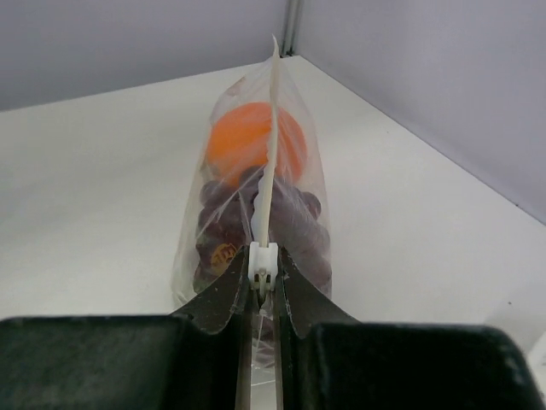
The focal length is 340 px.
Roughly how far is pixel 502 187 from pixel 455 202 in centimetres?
11.5

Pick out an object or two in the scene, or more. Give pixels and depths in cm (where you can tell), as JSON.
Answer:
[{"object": "bag", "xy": [299, 224]}, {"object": "tabletop", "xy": [94, 178], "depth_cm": 45.1}]

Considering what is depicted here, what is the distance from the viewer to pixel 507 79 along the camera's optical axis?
1.642 feet

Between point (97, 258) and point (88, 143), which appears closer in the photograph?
point (97, 258)

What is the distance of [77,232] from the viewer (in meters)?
0.389

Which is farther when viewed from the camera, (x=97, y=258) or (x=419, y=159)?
(x=419, y=159)

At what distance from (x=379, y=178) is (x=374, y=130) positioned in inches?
5.54

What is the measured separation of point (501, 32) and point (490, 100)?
0.320ft

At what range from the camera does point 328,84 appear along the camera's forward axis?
2.398 feet

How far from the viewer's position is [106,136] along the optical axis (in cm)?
51.5

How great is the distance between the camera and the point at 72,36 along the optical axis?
22.72 inches

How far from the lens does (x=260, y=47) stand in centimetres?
82.0

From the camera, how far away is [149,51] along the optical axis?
671 millimetres

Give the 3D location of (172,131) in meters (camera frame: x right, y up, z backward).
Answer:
(-0.163, 0.123, -0.543)

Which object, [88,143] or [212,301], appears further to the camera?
[88,143]

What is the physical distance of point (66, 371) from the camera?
0.031 metres

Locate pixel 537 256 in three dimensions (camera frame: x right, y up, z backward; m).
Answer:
(0.368, -0.068, -0.461)

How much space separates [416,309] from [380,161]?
0.876 ft
